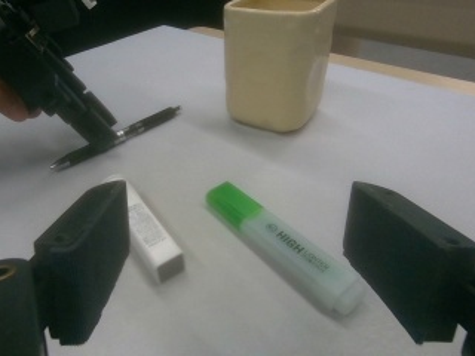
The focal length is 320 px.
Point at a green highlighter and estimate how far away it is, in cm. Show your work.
Position in the image: (282, 249)
Edges: (206, 197), (357, 304)
Apparent size = √((357 - 206)² + (304 - 197)²) = 185 px
Physical size ≈ 11.8 cm
Depth = focal length · physical size / apparent size = 320 · 11.8 / 185 = 20.4 cm
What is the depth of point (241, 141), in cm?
31.2
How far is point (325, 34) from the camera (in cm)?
27.9
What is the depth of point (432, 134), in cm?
30.8
